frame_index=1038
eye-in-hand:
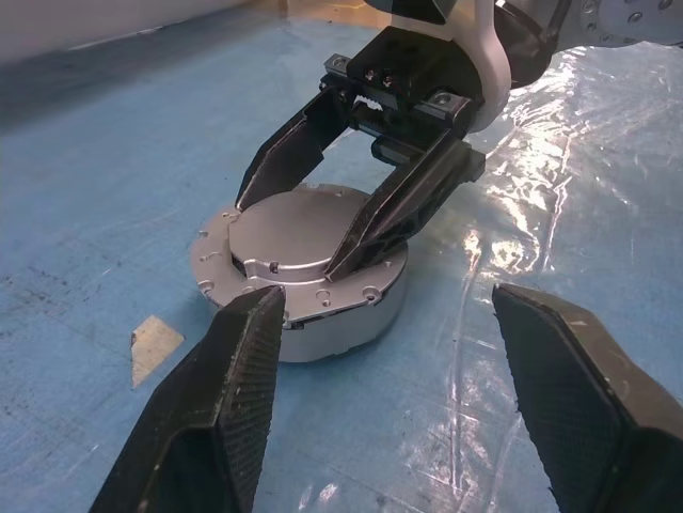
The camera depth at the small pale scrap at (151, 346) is 18.9 cm.
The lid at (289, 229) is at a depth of 17.3 cm.
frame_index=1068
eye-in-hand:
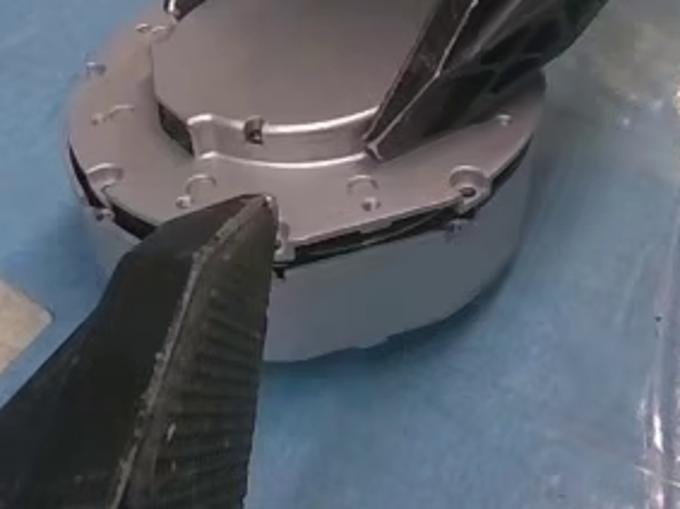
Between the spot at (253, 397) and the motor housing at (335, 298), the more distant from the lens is the motor housing at (335, 298).
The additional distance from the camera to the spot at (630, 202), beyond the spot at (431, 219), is 5.9 cm.
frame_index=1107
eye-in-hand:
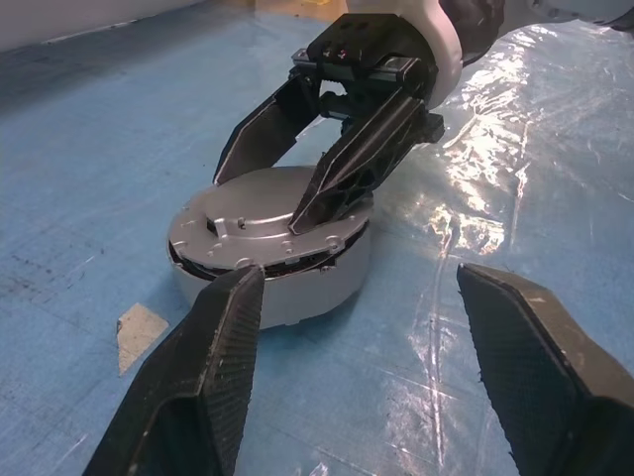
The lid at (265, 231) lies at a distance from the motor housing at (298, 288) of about 2.6 cm.
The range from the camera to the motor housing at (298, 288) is 15.0 cm.
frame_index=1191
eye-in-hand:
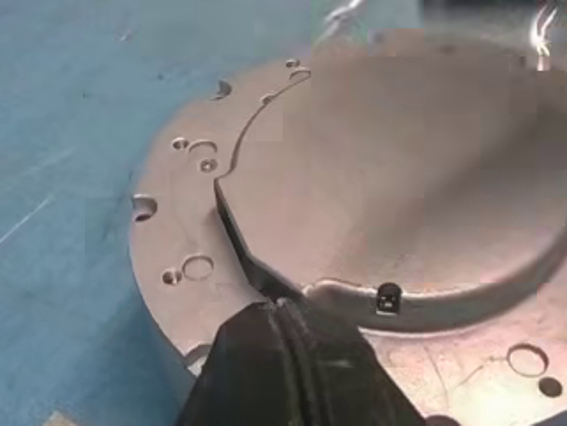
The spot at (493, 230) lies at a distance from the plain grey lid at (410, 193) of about 1.5 cm.
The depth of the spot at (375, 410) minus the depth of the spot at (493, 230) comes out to -4.4 cm.
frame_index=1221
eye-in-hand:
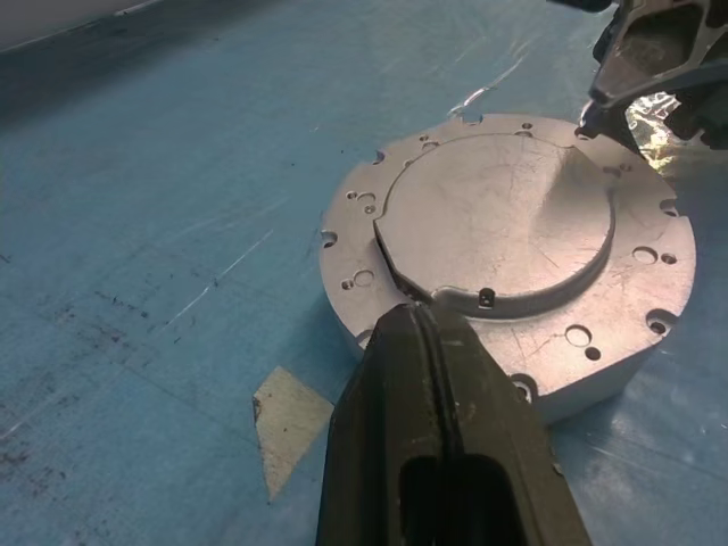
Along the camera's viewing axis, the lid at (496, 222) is 11.5 cm out.
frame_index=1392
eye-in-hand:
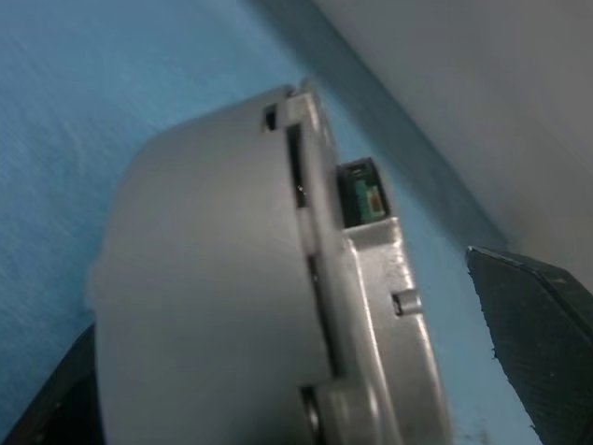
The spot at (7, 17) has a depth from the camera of 12.7 cm.
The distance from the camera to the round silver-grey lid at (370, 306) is 6.0 cm.
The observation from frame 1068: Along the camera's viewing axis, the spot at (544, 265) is 20.6 cm out.
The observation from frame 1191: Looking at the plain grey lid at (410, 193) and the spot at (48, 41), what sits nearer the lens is the plain grey lid at (410, 193).
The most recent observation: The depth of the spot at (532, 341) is 7.4 cm.
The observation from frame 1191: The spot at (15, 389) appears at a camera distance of 13.8 cm.
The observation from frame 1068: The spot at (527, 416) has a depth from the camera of 18.1 cm.
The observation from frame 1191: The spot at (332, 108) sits 13.8 cm from the camera.
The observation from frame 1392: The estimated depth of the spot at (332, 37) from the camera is 41.4 cm.
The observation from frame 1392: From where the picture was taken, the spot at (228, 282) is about 6.0 cm away.
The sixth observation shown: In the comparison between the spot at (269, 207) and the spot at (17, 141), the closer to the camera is the spot at (269, 207).
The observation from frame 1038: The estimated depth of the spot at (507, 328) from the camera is 10.0 cm.
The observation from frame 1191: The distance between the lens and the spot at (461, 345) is 10.5 cm.
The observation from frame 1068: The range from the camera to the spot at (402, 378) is 18.9 cm.
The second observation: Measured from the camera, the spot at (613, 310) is 19.6 cm away.
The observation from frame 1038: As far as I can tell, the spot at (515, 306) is 9.4 cm from the camera.
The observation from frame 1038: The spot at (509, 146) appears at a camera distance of 33.5 cm.
